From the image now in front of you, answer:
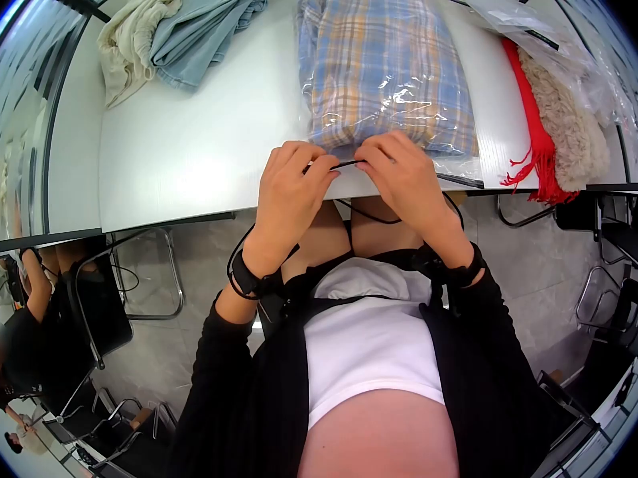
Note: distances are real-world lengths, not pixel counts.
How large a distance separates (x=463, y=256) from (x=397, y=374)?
0.165 metres

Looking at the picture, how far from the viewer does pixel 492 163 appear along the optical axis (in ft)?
0.942

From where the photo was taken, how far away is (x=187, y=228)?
1082 mm

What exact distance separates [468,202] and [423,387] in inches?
42.37

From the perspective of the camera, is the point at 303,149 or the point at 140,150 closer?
the point at 303,149

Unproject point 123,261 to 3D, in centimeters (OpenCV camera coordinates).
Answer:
(-116.9, 13.8, 112.7)

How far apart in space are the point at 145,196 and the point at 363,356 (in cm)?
40.7

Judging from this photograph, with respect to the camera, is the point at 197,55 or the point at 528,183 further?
the point at 528,183

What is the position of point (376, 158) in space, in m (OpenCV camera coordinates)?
(0.058, -0.080, 0.230)

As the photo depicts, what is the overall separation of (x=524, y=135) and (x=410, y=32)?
248 mm

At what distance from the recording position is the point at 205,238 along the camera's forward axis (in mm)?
1140

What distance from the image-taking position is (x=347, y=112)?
0.800ft

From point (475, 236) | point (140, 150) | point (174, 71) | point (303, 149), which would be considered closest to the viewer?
point (303, 149)

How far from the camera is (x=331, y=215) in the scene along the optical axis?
0.557 meters

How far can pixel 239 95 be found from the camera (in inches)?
11.74

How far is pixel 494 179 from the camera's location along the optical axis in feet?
0.961

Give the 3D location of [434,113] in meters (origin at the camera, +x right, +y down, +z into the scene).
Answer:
(0.147, -0.156, 0.255)

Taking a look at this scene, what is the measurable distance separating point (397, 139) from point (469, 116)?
14.1 centimetres

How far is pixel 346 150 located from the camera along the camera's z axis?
0.939 ft

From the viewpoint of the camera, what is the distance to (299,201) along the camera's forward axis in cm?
21.8

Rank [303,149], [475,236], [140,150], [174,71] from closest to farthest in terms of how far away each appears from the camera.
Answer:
[303,149] < [174,71] < [140,150] < [475,236]

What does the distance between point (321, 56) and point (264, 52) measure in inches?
4.28
